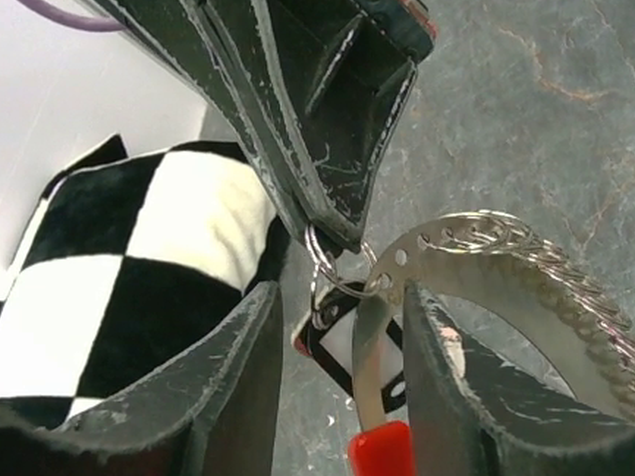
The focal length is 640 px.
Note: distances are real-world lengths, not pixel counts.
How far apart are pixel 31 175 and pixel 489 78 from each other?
60.8cm

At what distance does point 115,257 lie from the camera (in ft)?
2.174

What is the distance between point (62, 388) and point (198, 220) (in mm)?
213

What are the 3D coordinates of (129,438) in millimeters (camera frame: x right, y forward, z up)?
(-20, 68, -21)

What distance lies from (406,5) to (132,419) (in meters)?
0.161

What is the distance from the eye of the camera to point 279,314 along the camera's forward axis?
13.5 centimetres

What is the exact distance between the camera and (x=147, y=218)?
0.684 metres

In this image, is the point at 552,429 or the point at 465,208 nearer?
the point at 552,429

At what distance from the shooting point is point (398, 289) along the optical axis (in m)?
0.156

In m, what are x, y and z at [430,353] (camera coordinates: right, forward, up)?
(0.018, 0.101, -0.018)

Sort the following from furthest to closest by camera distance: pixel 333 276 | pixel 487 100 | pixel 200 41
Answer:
pixel 487 100, pixel 200 41, pixel 333 276

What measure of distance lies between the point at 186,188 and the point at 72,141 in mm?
318

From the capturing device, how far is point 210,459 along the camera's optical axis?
0.065 meters

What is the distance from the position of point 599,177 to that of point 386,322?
435mm

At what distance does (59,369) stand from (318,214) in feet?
1.726

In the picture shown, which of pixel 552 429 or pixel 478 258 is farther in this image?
pixel 478 258

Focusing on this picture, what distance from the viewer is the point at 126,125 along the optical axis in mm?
1004

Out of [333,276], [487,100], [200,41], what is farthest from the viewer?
[487,100]

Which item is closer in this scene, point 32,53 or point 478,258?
point 478,258

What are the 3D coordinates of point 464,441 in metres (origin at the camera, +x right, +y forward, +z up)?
(0.015, 0.063, -0.020)

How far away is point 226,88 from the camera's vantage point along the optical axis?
16.8cm

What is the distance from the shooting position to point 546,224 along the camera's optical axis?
0.536 m

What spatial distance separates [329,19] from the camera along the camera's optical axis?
0.192 meters
